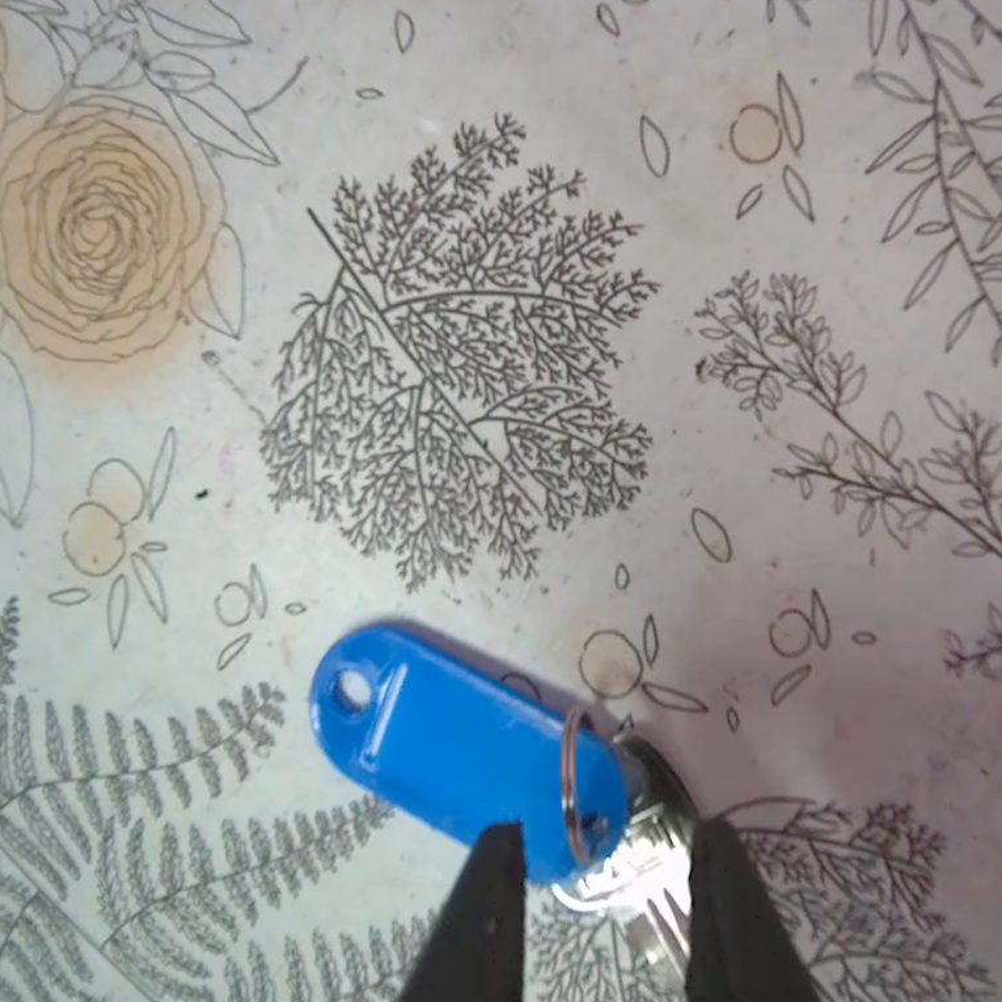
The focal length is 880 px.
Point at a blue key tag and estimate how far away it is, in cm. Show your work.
Position in the image: (426, 732)
Opposite edges: (316, 672), (621, 837)
Apparent size = √((621 − 316)² + (837 − 672)²) = 347 px
Physical size ≈ 4.9 cm
Depth = focal length × physical size ÷ apparent size = 880 × 4.9 ÷ 347 = 12.4 cm
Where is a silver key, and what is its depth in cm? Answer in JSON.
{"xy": [643, 879], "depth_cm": 12.5}
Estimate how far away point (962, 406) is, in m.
0.12
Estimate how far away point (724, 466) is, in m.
0.12
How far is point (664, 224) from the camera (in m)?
0.12
